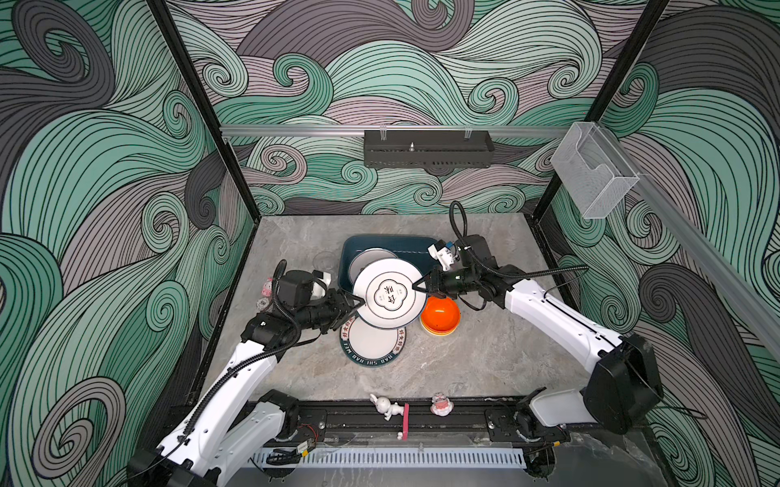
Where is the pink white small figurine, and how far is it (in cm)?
(441, 405), 74.7 cm
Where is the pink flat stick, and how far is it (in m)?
(406, 406), 0.742 m
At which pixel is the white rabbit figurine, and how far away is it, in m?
(383, 405), 0.752 m
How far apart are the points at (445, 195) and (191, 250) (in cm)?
91.9
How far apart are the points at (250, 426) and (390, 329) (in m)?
0.34
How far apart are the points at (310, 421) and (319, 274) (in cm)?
37.1
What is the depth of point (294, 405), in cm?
67.3
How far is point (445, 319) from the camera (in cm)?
85.8
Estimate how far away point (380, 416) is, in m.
0.76
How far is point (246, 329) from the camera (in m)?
0.53
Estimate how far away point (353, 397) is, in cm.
79.5
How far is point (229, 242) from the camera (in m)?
1.09
